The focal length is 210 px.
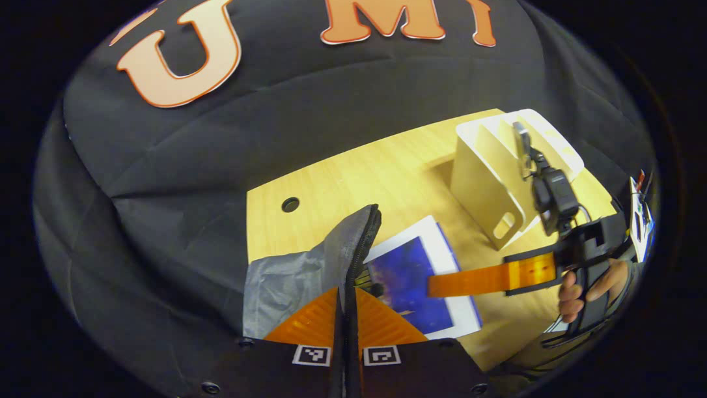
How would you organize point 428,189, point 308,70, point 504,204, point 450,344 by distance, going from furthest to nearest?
point 428,189
point 308,70
point 504,204
point 450,344

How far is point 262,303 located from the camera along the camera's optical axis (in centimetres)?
35.1

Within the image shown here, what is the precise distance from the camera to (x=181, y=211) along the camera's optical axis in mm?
546

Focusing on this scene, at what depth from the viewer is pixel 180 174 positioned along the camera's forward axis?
0.47 m

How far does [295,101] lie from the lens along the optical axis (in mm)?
470

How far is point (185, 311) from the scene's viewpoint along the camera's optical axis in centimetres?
47.3

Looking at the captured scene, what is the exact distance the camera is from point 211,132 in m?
0.43

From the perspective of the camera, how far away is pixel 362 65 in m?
0.44

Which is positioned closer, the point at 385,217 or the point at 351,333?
the point at 351,333

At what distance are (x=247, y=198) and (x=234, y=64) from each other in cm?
48.0

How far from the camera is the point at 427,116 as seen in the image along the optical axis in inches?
26.68

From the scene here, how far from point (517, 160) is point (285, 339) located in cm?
45.7

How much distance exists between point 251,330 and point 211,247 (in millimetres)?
484

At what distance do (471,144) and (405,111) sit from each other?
0.30m

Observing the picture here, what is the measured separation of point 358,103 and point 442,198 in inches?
14.97

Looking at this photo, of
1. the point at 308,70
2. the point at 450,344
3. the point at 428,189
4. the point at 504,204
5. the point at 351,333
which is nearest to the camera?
the point at 450,344

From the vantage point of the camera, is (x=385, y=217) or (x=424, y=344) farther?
(x=385, y=217)

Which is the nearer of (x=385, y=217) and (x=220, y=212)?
(x=385, y=217)

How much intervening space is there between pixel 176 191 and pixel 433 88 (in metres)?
0.92

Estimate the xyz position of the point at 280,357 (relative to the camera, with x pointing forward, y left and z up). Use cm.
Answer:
(5.2, 2.6, -6.8)

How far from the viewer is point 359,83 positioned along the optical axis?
0.49 meters

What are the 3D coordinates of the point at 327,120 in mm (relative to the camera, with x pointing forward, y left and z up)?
(558, 73, 259)

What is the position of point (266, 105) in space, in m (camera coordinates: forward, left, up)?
(0.447, 0.217, 0.271)
